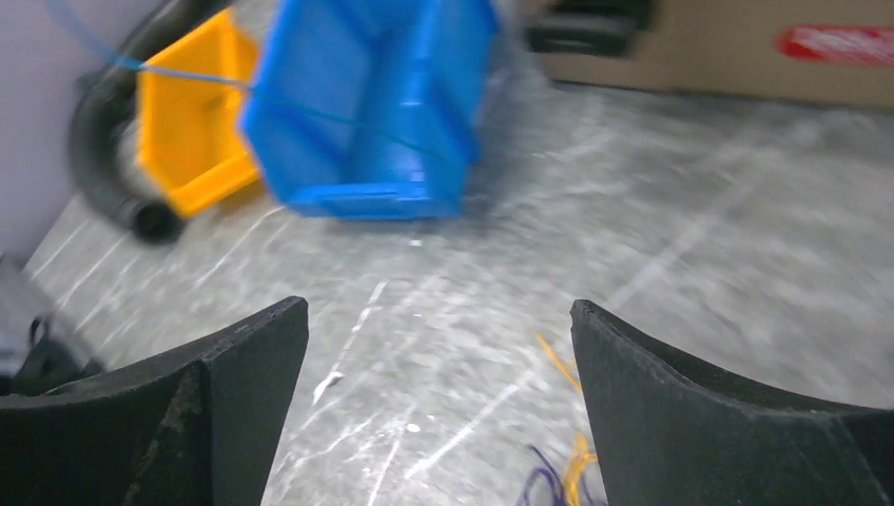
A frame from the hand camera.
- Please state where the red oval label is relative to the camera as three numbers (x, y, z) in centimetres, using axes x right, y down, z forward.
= (19.8, -11.3, 24.5)
